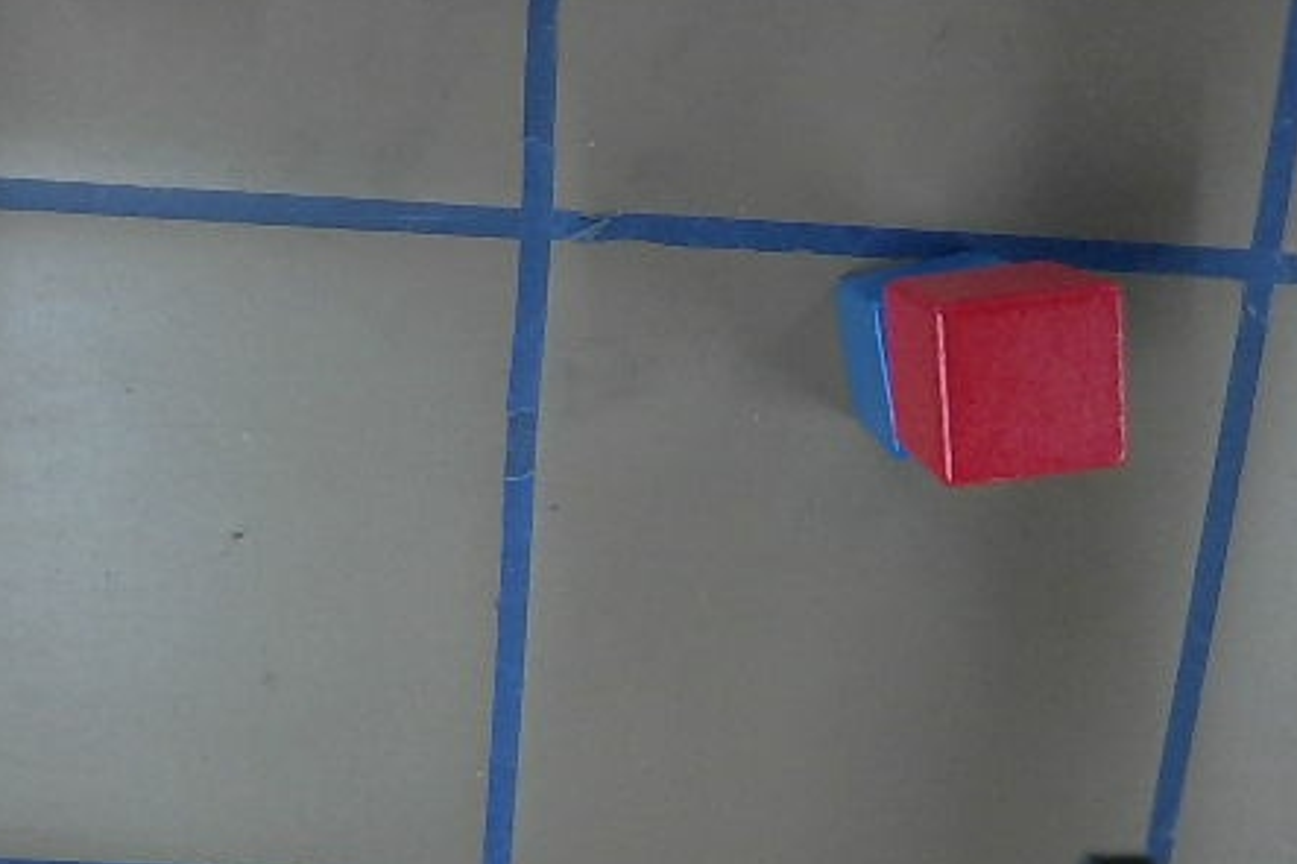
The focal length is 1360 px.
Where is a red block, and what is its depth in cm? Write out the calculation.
Pixel: (1005, 352)
Endpoints: (894, 383), (1121, 361)
Apparent size = √((1121 - 894)² + (383 - 361)²) = 228 px
Physical size ≈ 5.9 cm
Distance = focal length × physical size / apparent size = 1360 × 5.9 / 228 = 35.2 cm
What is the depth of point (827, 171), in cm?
43.4
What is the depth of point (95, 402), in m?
0.45
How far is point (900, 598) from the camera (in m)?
0.47
